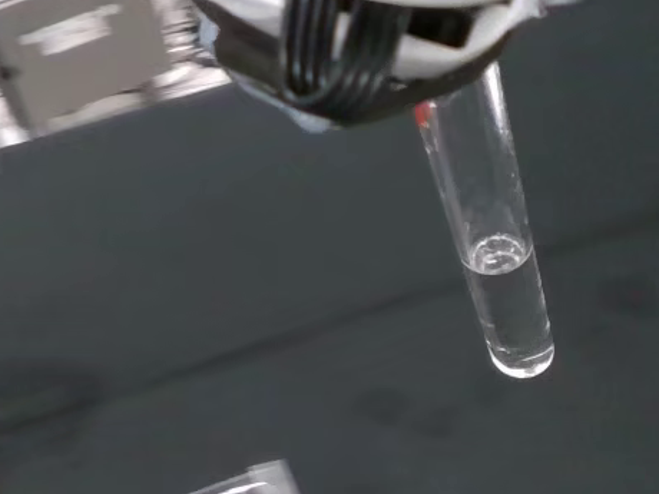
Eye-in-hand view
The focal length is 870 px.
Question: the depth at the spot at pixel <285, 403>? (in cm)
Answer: It's about 50.6 centimeters away.

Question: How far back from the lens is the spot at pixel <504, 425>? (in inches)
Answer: Somewhere near 18.8 inches.

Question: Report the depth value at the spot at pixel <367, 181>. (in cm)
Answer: That's 66.5 centimeters.

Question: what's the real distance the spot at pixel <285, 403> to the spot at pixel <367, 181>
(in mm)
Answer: Somewhere around 219 millimeters.

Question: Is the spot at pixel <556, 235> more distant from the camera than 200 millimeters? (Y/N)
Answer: Y

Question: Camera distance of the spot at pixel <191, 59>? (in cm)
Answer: Around 227.0 centimeters.

